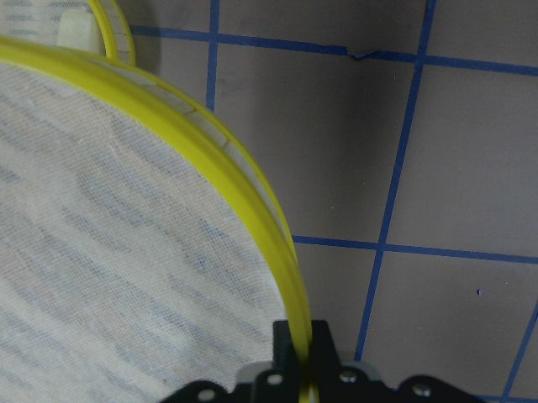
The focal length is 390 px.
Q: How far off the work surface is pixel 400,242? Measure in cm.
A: 0.0 centimeters
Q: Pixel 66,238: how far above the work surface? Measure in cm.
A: 33.0 centimeters
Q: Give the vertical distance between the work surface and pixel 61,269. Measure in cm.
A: 33.1 centimeters
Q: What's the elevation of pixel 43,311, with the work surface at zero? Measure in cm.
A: 33.0 centimeters
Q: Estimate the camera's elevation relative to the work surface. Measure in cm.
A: 47.8 centimeters
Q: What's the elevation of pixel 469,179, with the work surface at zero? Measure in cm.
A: 0.0 centimeters
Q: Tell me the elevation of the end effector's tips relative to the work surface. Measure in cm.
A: 34.4 centimeters
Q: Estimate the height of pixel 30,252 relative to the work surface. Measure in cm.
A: 33.1 centimeters
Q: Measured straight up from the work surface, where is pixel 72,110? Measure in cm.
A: 33.6 centimeters
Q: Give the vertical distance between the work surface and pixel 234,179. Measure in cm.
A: 36.8 centimeters
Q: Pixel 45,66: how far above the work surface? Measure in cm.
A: 36.4 centimeters
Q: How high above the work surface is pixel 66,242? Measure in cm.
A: 33.0 centimeters
